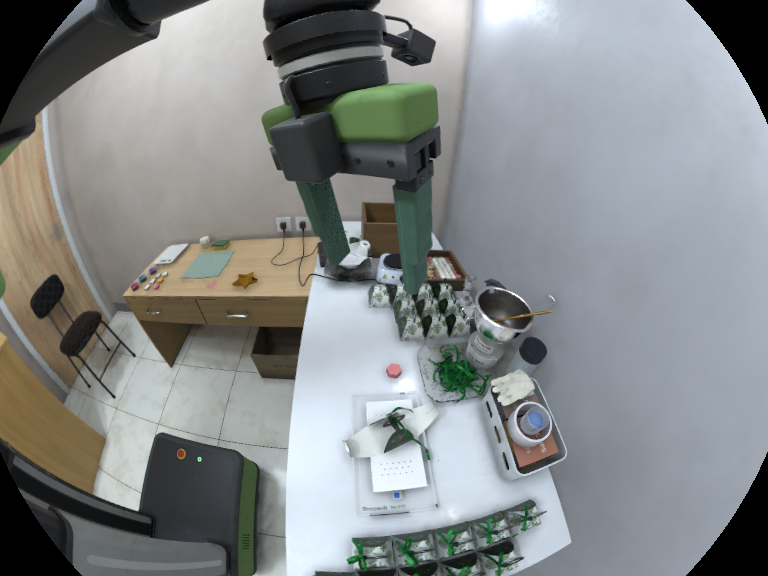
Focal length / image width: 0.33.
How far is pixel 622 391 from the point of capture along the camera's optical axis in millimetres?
314

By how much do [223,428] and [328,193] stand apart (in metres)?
1.380

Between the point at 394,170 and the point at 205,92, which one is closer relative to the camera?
the point at 394,170

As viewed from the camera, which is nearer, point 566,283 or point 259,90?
point 566,283

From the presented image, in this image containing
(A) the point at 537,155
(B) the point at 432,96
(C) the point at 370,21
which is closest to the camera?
(C) the point at 370,21

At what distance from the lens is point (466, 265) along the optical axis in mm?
1116

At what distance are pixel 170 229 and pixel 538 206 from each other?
1886mm

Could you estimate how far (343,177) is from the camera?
1168 millimetres

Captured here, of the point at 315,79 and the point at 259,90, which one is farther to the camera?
the point at 259,90

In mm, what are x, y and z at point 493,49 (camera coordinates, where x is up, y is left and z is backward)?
(951, -437, -610)

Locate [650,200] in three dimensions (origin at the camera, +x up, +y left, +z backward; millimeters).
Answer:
(160, -488, -252)

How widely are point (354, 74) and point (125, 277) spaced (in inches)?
95.23

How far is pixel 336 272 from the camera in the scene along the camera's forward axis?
85.8 cm

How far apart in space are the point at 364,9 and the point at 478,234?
1006mm

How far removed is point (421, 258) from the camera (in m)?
0.177

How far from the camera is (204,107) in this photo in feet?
2.627

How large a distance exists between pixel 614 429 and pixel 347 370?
0.642 meters

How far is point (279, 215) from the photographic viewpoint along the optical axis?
124.5 centimetres

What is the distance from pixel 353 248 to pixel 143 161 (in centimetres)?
142.9

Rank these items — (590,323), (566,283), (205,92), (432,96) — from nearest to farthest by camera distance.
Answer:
(432,96) < (590,323) < (566,283) < (205,92)

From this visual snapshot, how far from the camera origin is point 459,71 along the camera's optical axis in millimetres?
859

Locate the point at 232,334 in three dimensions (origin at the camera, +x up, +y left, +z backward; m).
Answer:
(-0.321, 1.045, -1.499)

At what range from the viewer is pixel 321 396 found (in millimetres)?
516
